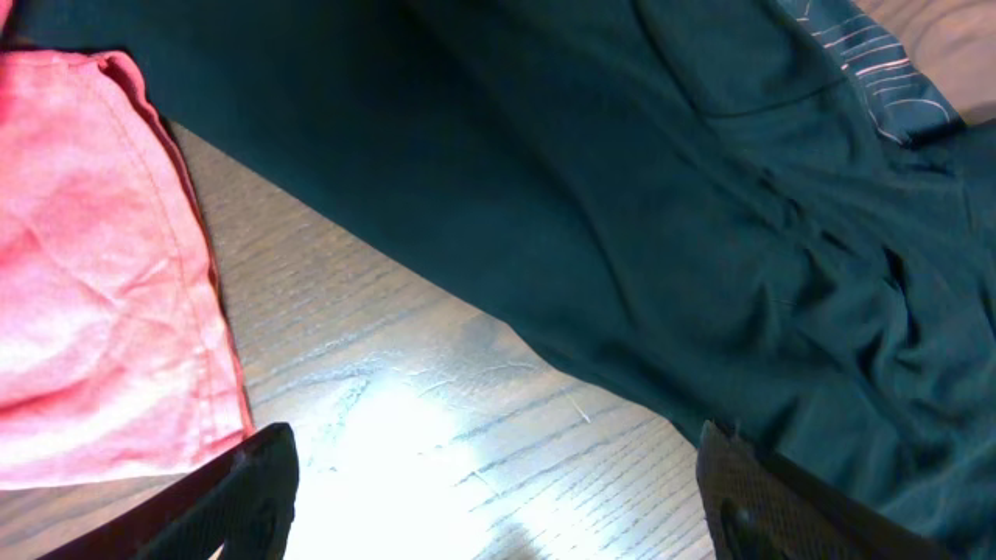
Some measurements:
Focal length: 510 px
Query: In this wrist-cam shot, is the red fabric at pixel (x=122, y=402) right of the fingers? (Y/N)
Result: N
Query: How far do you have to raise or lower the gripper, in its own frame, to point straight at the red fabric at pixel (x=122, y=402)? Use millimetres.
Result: 80 millimetres down
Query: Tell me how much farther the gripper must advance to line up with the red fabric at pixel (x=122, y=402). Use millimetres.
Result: 117 millimetres
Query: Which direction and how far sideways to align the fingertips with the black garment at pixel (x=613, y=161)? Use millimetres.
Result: 61 millimetres right
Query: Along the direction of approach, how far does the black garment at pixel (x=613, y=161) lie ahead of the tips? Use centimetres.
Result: 19.0 centimetres
